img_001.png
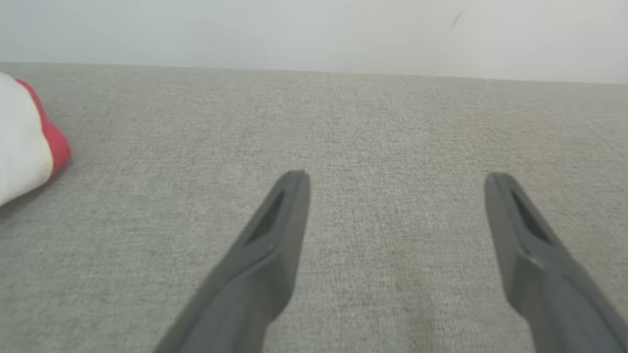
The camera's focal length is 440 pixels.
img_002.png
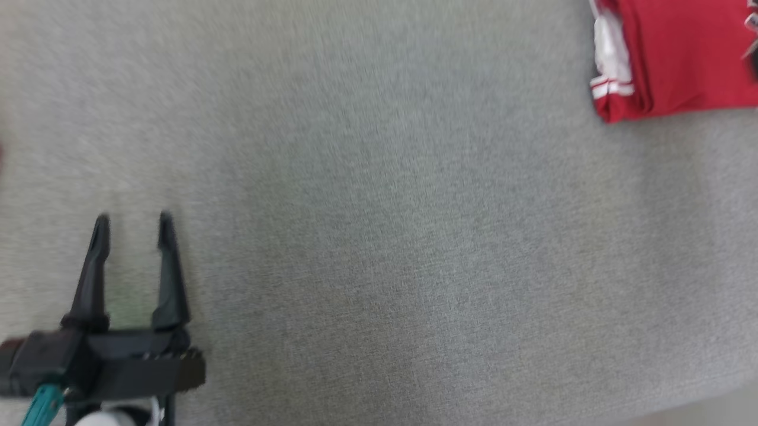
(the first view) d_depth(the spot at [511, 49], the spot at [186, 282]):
14 inches.
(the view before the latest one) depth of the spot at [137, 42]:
19 inches.
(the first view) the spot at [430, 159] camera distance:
8 inches.
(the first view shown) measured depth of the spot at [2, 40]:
19 inches.
